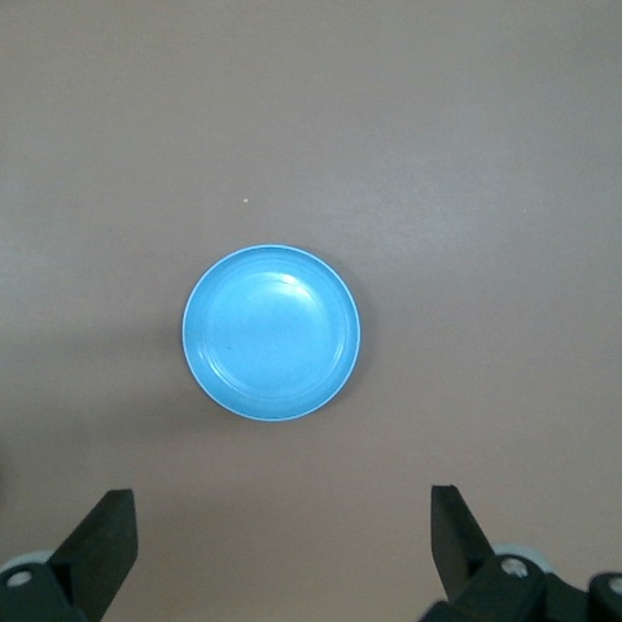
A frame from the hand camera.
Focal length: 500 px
With respect to the fingers, the light-blue plate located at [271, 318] is located on the left.
Measured along the approach axis, the fingertips are short of the light-blue plate by 0.41 m.
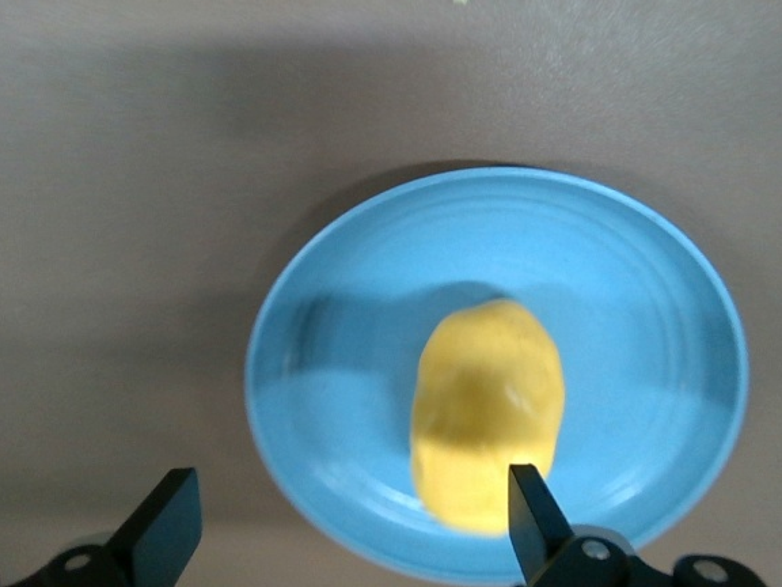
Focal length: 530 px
With respect to the fingers, the light-blue plate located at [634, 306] is located on the right.
Measured along the approach axis, the fingertips are short of the light-blue plate by 0.05 m.
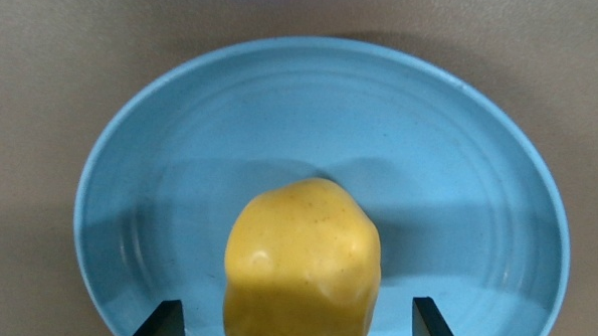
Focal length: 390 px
With respect to the fingers, the light-blue plate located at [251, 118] is located on the left.
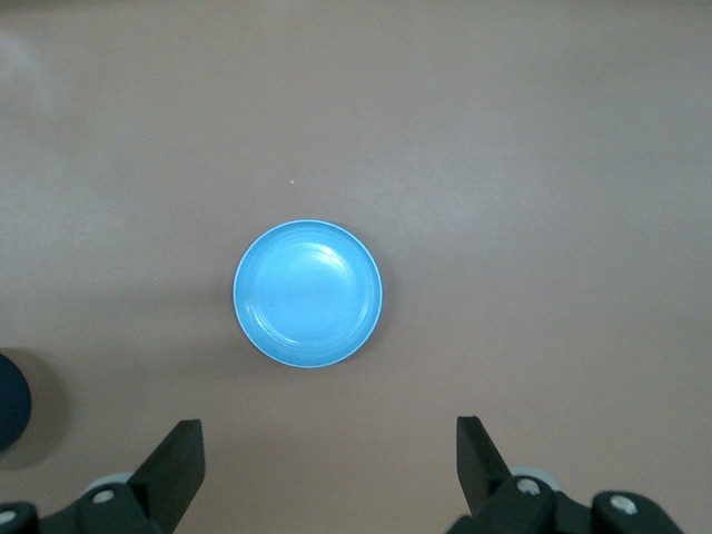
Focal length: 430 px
With respect to the fingers, the light-blue plate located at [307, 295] is located on the left.
